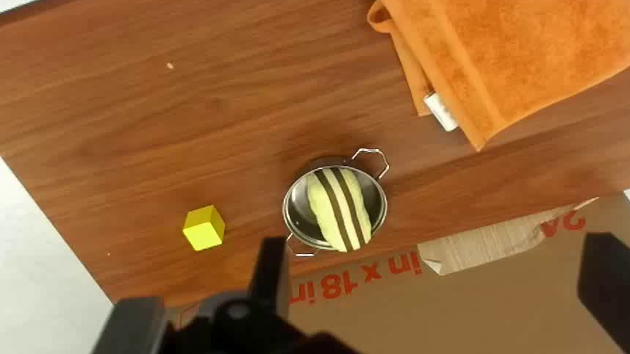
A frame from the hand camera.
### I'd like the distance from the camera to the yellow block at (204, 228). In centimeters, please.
About 53.4 cm

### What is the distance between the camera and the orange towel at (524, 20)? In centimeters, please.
About 42.6 cm

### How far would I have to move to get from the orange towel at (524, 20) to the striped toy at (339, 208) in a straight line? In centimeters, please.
About 21.8 cm

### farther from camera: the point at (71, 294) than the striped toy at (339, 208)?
Yes

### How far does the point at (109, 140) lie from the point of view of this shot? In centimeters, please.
About 51.0 cm

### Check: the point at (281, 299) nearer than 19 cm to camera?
Yes

